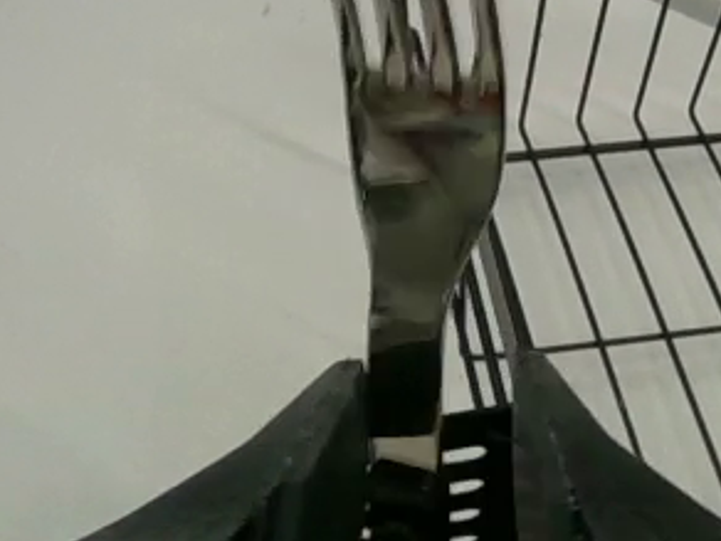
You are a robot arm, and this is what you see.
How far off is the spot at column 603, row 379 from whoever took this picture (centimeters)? 35.3 cm
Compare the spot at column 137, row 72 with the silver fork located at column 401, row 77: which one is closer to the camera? the silver fork located at column 401, row 77
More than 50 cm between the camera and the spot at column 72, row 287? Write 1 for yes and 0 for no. 0
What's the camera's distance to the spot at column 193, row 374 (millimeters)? 361 mm
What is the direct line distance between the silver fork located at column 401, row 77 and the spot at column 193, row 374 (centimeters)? 26.3 cm
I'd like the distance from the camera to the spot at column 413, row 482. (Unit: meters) 0.132 m
